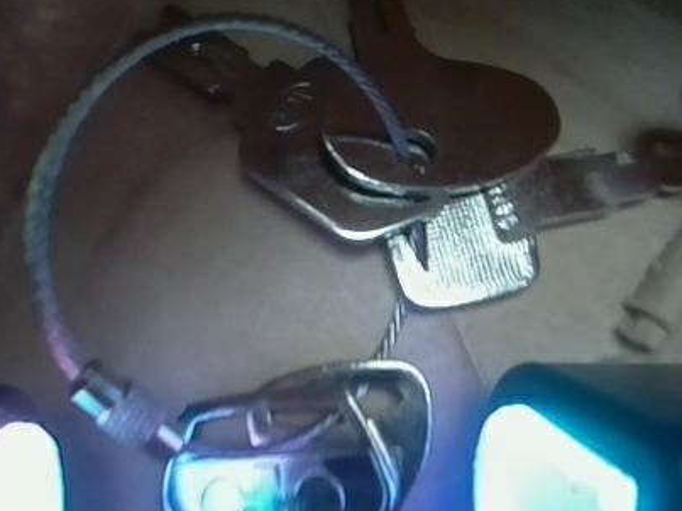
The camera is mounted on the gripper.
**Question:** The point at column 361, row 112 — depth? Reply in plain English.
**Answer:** That's 3.2 inches.

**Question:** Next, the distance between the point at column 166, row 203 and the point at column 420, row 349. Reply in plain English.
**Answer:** They're about 1.6 inches apart.

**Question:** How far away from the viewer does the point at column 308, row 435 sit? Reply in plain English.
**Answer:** 2.8 inches from the camera.

